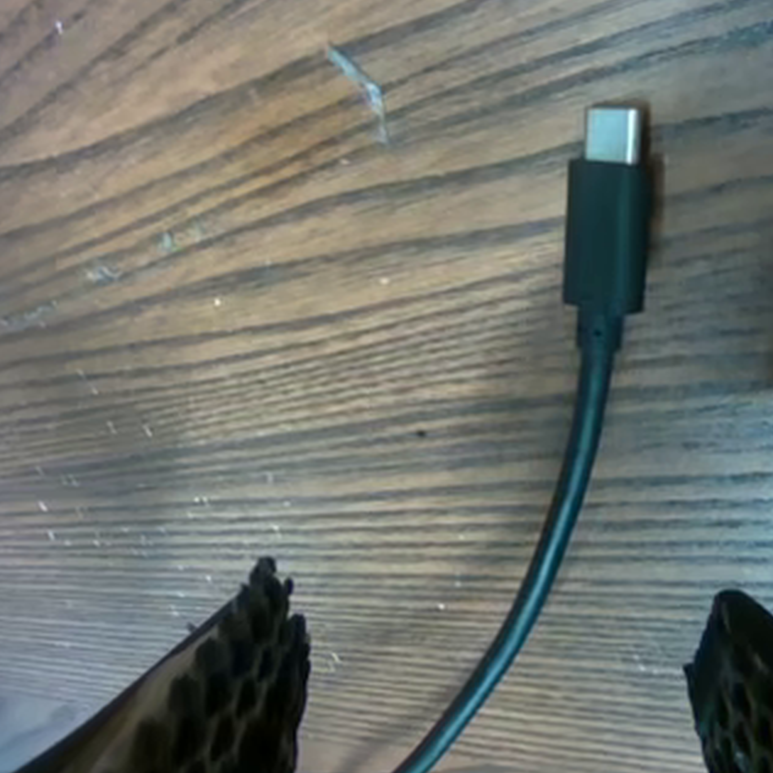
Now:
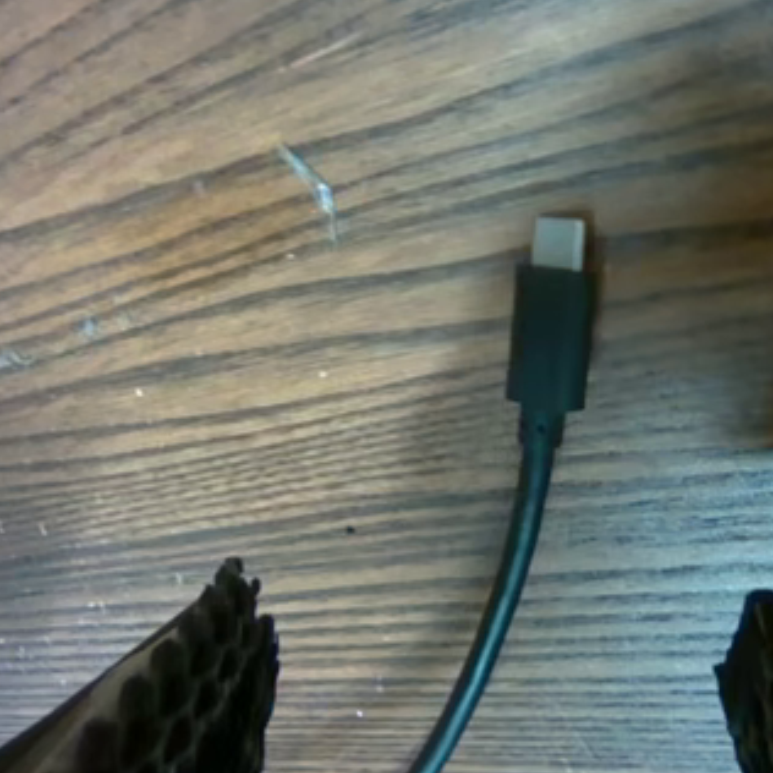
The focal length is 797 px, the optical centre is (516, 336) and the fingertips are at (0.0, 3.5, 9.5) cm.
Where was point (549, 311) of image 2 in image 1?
[602, 210]
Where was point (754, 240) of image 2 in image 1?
out of view
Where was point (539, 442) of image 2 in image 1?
[597, 348]
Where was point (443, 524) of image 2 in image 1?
[510, 429]
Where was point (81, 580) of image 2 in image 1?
[186, 478]
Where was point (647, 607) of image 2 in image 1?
[716, 513]
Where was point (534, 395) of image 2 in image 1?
[590, 298]
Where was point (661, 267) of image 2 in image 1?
[725, 156]
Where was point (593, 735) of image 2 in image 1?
[663, 635]
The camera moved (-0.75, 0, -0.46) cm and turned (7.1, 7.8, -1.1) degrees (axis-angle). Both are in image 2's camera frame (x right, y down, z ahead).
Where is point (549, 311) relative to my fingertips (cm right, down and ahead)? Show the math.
Same point in image 1: (602, 210)
Lens distortion: small
With the camera's turn undone = (602, 210) rotated by (-7.1, -7.8, 1.1) degrees = (494, 311)
Disparity in x = 494 - 549 = -55 px
Pixels from centre = 494 - 516 = -22 px
Depth = (focal length · move right - pixels from centre · move ahead) / disparity = (797 · (-0.75) - (-22) · (-0.46)) / (-55) = (-597.75 - 10.12) / (-55) = -607.87 / (-55) = 11.1 cm
Right of the camera = (x - centre x) · depth / focal length = (549 - 516) · 11.1 / 797 = 0.5 cm
Down from the camera = (y - centre y) · depth / focal length = (311 - 336) · 11.1 / 797 = -0.3 cm
From the fingertips = (right, down, depth) - fingertips = (0.5, -0.3, 11.1) - (0.0, 3.5, 9.5) = (0.5, -3.8, 1.6) cm
Is that point where the fingertips would close? no
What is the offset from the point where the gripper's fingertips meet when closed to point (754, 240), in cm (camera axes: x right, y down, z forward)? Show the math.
Same point in image 1: out of view, so can't triangulate
Depth by eye ≈ 10.7 cm
Right of the camera = (x - centre x) · depth / focal length = (754 - 516) · 10.7 / 797 = 3.2 cm
Down from the camera = (y - centre y) · depth / focal length = (240 - 336) · 10.7 / 797 = -1.3 cm
From the fingertips = (right, down, depth) - fingertips = (3.2, -1.3, 10.7) - (0.0, 3.5, 9.5) = (3.2, -4.8, 1.2) cm
Is that point where the fingertips would close? no
